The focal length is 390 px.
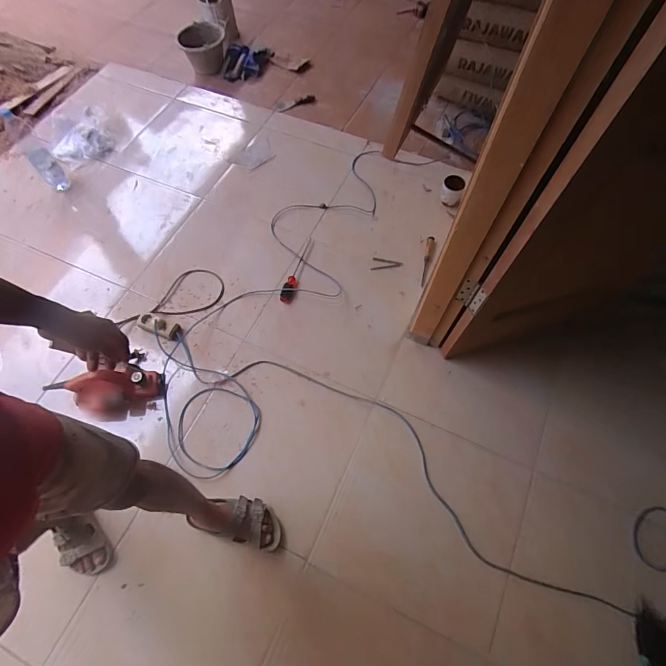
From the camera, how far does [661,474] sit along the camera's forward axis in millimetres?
1068

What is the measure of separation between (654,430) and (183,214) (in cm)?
172.3

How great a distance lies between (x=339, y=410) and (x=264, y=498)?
32.9cm

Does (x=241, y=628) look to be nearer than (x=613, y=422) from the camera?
Yes

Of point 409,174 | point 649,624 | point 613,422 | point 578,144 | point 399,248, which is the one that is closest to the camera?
point 578,144

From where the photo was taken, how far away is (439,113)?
5.617ft

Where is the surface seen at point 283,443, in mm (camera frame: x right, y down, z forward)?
(-147, 330, 1160)

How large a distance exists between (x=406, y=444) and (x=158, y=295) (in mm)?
972

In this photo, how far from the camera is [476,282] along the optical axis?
0.917 m

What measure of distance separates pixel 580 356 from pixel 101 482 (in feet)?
4.064

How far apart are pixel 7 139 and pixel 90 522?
60.74 inches

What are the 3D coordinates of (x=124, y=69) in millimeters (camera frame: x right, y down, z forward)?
(-964, -1220, 1794)

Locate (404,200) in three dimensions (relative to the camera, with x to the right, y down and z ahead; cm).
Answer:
(29.9, -55.5, 162.1)

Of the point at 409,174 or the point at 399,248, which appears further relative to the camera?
the point at 409,174

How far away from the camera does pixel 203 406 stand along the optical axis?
1202 mm

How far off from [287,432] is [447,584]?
575 mm

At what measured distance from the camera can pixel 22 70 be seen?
172.3 cm

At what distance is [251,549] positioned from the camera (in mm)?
1040

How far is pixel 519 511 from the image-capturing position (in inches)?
41.16

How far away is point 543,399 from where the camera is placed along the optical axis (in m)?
1.140

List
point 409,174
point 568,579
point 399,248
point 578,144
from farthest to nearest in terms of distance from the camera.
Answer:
point 409,174 → point 399,248 → point 568,579 → point 578,144

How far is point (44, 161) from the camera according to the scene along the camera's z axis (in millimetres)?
1423

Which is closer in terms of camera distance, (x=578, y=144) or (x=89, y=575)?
(x=578, y=144)
